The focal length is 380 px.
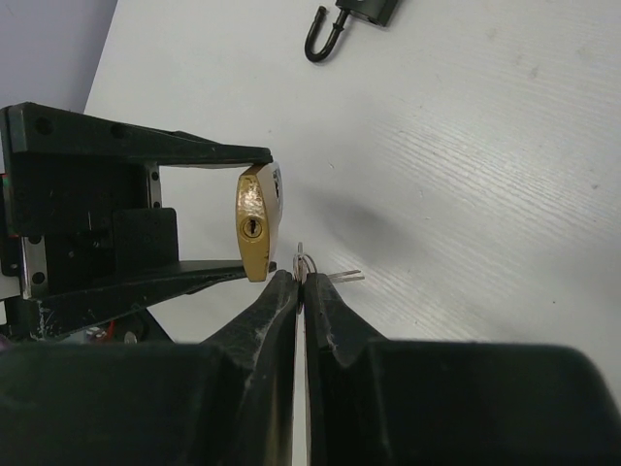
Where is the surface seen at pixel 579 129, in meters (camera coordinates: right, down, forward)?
(0.190, -0.070, 0.263)

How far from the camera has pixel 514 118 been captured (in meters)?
0.286

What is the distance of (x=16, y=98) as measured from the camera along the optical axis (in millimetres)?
607

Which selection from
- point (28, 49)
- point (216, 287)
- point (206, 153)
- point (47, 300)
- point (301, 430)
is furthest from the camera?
point (28, 49)

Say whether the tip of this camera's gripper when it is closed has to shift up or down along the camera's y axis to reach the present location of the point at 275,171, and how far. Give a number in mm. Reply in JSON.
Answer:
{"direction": "up", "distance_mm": 53}

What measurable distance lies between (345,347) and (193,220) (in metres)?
0.440

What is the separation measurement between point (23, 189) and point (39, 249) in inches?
1.21

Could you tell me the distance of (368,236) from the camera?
13.76 inches

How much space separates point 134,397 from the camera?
3.0 cm

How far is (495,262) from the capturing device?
0.290 metres

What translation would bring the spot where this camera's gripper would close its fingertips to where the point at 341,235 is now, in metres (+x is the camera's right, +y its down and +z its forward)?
(0.034, -0.014, 0.216)

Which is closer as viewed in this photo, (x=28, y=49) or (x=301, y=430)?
(x=301, y=430)

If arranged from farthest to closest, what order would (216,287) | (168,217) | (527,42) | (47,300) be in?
(216,287) > (527,42) > (168,217) > (47,300)

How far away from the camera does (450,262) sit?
0.308m

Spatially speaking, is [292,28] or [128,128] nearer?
[128,128]

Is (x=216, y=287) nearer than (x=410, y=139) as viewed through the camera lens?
No

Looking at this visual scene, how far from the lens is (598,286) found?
0.254 m

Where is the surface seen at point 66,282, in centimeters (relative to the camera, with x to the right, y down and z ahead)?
(-13.0, 2.9, 20.4)

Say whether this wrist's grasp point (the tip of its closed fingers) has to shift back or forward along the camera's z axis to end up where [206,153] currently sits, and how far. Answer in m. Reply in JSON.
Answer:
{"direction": "forward", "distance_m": 0.057}

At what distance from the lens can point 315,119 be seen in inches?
15.23

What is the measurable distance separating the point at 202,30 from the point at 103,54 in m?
0.252

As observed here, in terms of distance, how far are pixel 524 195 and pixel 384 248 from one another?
0.386ft

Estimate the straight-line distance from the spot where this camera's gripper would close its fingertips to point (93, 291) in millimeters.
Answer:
112

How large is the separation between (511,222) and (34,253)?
30.5 cm

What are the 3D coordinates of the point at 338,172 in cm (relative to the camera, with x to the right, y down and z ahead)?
(2.9, -5.6, 37.0)

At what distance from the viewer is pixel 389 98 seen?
343 mm

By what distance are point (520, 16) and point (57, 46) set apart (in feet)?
2.183
